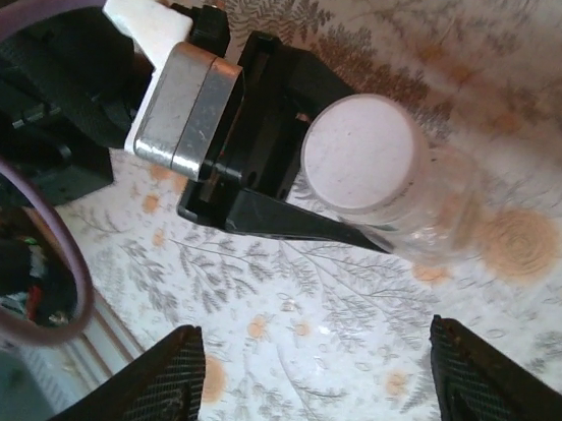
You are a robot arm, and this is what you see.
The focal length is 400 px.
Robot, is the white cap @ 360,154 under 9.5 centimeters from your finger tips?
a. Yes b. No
a. Yes
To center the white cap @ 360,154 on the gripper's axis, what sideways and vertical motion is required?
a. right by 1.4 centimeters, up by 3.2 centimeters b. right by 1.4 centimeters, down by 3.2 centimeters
a. right by 1.4 centimeters, up by 3.2 centimeters
